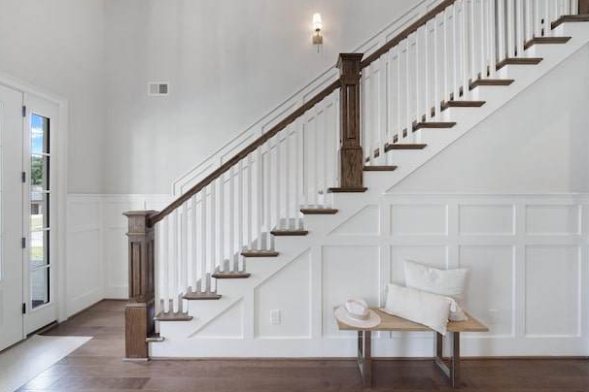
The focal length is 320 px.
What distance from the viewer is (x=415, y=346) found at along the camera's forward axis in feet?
8.87

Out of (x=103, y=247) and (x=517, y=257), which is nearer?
(x=517, y=257)

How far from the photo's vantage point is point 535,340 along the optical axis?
2691mm

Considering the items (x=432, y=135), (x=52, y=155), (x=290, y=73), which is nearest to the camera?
(x=432, y=135)

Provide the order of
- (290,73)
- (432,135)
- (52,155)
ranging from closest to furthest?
1. (432,135)
2. (52,155)
3. (290,73)

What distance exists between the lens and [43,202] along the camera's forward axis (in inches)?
133

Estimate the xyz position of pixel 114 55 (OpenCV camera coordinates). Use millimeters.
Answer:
(-2338, -1824, 4262)

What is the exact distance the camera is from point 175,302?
9.03 ft

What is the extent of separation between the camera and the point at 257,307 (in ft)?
8.93

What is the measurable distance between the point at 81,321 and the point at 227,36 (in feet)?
12.4

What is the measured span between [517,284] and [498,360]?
655 mm

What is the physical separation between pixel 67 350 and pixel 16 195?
1.49 metres

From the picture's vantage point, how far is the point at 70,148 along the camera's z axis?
3.73 metres

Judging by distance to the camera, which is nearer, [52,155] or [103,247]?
[52,155]

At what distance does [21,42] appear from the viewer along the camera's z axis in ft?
10.1

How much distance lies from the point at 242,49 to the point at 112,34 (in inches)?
67.2

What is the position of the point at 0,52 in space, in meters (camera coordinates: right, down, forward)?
(-2.56, -1.25, 2.88)

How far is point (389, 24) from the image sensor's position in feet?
13.3

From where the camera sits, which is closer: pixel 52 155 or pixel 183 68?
pixel 52 155

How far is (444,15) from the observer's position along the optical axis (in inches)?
106

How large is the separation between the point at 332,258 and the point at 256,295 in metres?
0.72

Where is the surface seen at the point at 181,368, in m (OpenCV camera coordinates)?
(-0.90, 1.38, 2.59)

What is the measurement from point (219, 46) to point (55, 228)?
9.37 ft
